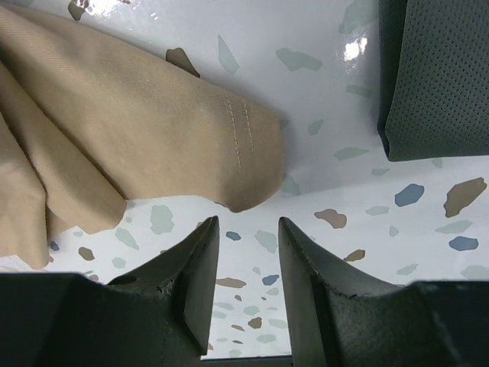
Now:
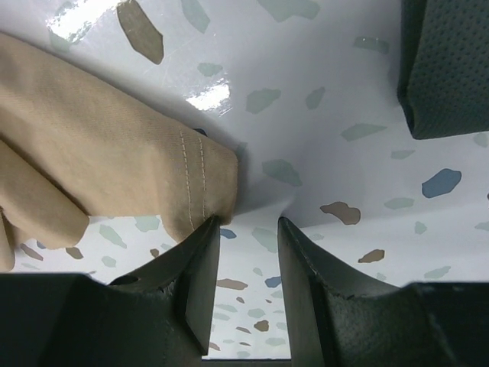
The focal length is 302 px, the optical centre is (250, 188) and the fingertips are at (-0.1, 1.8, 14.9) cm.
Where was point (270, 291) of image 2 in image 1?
[266, 289]
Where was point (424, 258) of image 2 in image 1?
[396, 257]
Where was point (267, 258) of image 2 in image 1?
[266, 257]
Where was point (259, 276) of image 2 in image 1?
[257, 274]
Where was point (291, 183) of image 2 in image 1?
[292, 192]
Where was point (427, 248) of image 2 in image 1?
[399, 248]
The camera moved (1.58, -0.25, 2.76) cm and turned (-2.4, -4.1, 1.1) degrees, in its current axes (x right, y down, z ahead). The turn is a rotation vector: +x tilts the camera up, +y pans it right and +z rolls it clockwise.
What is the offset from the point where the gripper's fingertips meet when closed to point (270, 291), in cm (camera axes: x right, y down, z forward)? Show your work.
Match in image 1: (266, 289)
Lens distortion: small
Without the rotation = (266, 289) rotated by (2.4, 4.1, -1.1) degrees = (289, 275)
Shift in x = 289 - 270 = 19 px
Pixels from centre = 289 - 250 = 39 px
Depth = (focal length * move right - pixels from centre * move ahead) / shift = (302 * 1.58 - 39 * 2.76) / 19 = (477.16 - 107.64) / 19 = 369.52 / 19 = 19.4 cm
Right of the camera = (x - centre x) * depth / focal length = (270 - 250) * 19.4 / 302 = 1.3 cm
Down from the camera = (y - centre y) * depth / focal length = (291 - 188) * 19.4 / 302 = 6.6 cm
Offset = (right, down, depth) - fingertips = (1.3, 6.6, 19.4) - (-0.1, 1.8, 14.9) = (1.4, 4.8, 4.5) cm
If I closed now, would that point be between the fingertips? no
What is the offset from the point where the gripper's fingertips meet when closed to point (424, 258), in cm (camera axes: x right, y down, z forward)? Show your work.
Match in image 1: (396, 257)
Lens distortion: small
Without the rotation = (396, 257) rotated by (2.4, 4.1, -1.1) degrees = (423, 243)
Shift in y = 243 - 258 = -15 px
Pixels from centre = 243 - 188 = 55 px
Depth = (focal length * move down - pixels from centre * move ahead) / shift = (302 * (-0.25) - 55 * 2.76) / (-15) = (-75.5 - 151.8) / (-15) = -227.3 / (-15) = 15.2 cm
Right of the camera ≈ 8.9 cm
Down from the camera ≈ 3.6 cm
Offset = (right, down, depth) - fingertips = (8.9, 3.6, 15.2) - (-0.1, 1.8, 14.9) = (9.0, 1.8, 0.3) cm
If I closed now, would that point be between the fingertips? no
